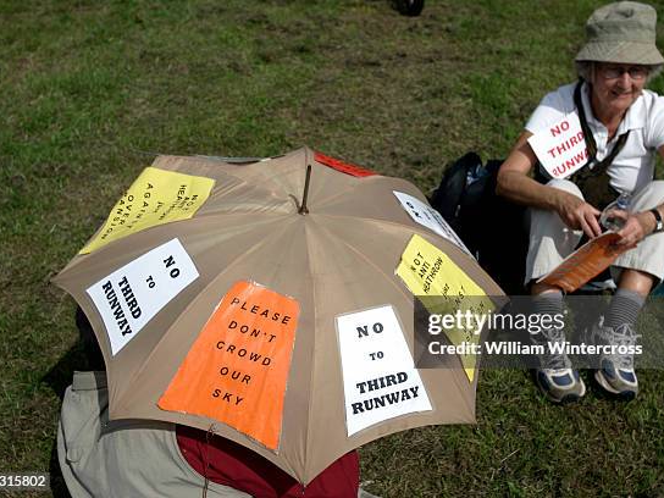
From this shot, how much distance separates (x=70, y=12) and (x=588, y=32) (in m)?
4.74

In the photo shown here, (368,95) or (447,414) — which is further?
(368,95)

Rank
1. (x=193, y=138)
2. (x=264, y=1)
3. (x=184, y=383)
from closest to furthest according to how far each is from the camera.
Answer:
(x=184, y=383) < (x=193, y=138) < (x=264, y=1)

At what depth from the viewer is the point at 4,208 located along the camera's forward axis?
4.17m

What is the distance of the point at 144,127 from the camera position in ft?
16.1

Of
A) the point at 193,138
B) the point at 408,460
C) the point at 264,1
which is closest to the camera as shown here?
the point at 408,460

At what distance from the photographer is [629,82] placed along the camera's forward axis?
3.04 m

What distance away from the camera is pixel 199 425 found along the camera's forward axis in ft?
5.96

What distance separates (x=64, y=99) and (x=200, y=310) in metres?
3.73

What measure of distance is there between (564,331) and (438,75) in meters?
2.62

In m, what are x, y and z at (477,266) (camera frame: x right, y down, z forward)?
(0.46, 0.06, 2.35)

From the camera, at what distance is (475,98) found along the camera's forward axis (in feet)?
17.1

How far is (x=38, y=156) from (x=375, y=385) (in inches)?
133

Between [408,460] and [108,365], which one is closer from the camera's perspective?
[108,365]

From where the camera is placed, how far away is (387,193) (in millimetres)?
2366

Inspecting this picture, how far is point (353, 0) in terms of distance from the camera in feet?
21.6

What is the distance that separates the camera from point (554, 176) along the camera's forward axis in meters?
3.25

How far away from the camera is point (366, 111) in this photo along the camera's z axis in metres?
5.11

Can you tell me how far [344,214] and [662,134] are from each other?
178 cm

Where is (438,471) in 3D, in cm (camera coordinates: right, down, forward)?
(41, 86, 291)

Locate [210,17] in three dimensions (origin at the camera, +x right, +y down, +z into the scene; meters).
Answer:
(-1.00, -1.91, 6.24)

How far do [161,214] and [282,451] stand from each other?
0.81 m
